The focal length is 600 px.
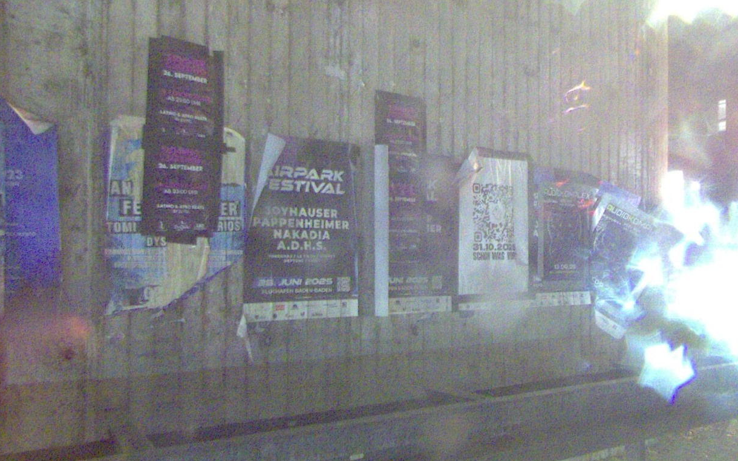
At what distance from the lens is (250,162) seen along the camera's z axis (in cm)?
273

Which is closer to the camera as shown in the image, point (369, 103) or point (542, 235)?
point (369, 103)

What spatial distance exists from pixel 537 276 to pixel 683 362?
443 cm

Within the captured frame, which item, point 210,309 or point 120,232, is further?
point 210,309

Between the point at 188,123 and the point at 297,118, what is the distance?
53 cm

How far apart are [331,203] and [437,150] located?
71cm

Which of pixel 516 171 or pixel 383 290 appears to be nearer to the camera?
pixel 383 290

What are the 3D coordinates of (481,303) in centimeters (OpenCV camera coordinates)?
(66, 41, 346)

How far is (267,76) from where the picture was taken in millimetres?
2783

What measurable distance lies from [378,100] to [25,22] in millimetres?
1527

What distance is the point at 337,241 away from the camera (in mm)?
2931

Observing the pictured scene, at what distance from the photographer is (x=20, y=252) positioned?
227cm

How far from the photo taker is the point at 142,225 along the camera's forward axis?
2475 millimetres

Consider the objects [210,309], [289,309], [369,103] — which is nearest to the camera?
[210,309]

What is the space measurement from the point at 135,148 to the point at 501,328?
7.30 feet

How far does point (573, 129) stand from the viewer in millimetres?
3918

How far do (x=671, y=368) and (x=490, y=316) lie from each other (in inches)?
172

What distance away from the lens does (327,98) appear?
296 centimetres

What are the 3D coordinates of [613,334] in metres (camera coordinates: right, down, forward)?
(1.61, 0.66, 3.87)

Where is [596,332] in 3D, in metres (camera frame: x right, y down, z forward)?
(1.52, 0.65, 3.95)

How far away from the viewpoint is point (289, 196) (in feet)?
9.30

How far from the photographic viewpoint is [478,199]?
3.44 meters

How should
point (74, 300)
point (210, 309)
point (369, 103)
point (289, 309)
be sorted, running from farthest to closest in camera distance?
point (369, 103), point (289, 309), point (210, 309), point (74, 300)
